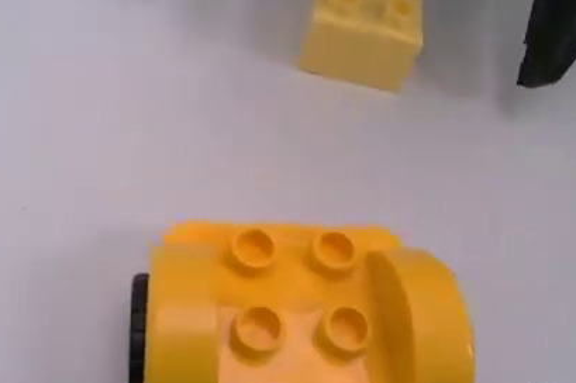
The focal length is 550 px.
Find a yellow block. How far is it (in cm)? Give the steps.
Position in the image: (365, 33)
Opposite edges: (314, 9), (422, 36)
Apparent size = √((422 − 314)² + (36 − 9)²) = 111 px
Physical size ≈ 3.2 cm
Depth = focal length × physical size / apparent size = 550 × 3.2 / 111 = 15.9 cm
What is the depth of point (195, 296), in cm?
9.0
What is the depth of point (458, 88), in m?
0.177
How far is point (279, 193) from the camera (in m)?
0.143
